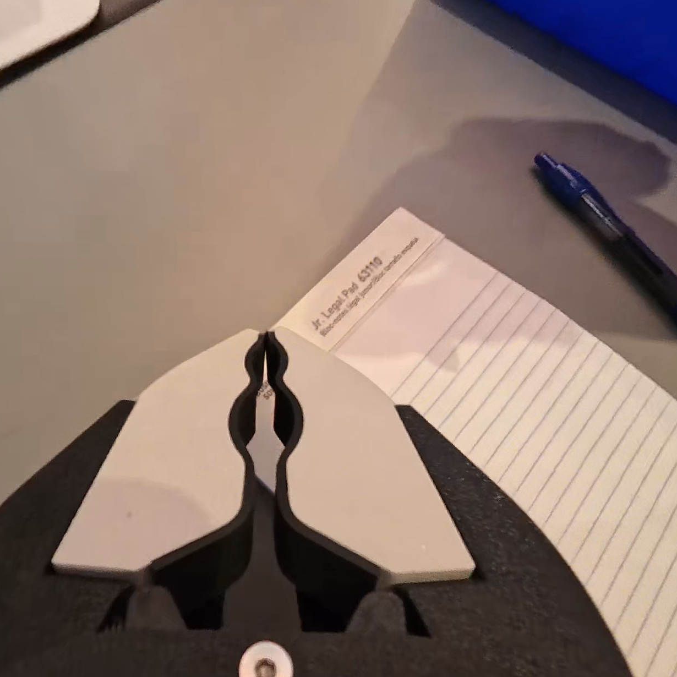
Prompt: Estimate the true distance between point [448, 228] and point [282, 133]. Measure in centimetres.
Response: 8.9

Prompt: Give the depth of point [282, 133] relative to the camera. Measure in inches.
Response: 8.4

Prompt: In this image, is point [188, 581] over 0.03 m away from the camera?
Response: Yep

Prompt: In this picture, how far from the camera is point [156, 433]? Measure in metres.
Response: 0.081

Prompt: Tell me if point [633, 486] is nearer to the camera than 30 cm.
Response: Yep

